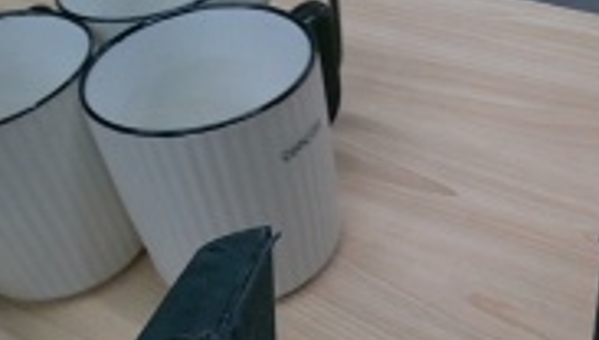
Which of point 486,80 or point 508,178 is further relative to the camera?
point 486,80

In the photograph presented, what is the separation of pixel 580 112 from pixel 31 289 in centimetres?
27.8

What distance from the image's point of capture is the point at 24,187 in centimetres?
27.5

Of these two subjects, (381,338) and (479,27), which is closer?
(381,338)

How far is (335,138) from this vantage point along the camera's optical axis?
37.9 cm

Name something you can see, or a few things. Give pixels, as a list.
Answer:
- mugs (109,122)

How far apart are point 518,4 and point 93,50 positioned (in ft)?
0.928

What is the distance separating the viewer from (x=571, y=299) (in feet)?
0.901

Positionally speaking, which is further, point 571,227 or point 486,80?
point 486,80

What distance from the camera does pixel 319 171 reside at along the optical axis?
0.275 meters

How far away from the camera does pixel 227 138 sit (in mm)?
238

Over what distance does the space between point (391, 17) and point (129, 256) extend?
240mm

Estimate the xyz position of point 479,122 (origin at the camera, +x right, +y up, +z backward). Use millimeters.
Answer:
(96, 25, -371)

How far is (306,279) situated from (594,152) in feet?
0.520

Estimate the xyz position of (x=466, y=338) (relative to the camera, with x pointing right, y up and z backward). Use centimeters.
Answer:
(6.6, -6.6, -26.9)

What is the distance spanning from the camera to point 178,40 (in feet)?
0.989

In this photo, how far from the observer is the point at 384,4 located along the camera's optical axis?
1.576ft

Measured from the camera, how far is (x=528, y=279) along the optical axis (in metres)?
0.286
